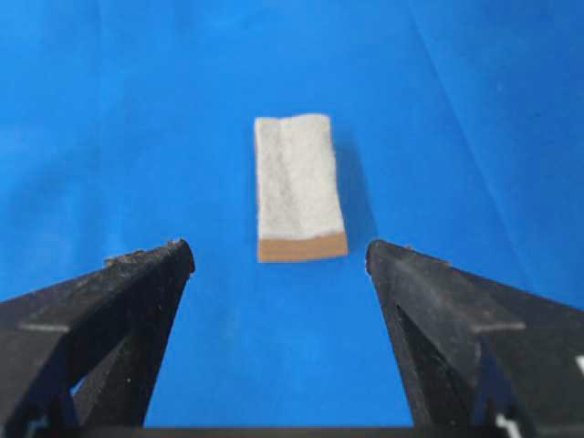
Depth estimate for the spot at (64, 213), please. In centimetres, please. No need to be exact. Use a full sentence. The depth of the spot at (64, 213) is 42 cm.
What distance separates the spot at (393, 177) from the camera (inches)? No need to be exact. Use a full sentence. The range from the camera to the spot at (393, 177) is 17 in.
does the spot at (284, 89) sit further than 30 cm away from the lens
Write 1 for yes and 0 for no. 1
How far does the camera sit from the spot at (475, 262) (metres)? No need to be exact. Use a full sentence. The distance from the camera to the spot at (475, 262) is 0.38 m.
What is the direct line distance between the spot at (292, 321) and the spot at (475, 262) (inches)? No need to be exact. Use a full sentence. The 3D distance between the spot at (292, 321) and the spot at (475, 262) comes to 5 in.
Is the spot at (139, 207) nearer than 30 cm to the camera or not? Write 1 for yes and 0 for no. 0
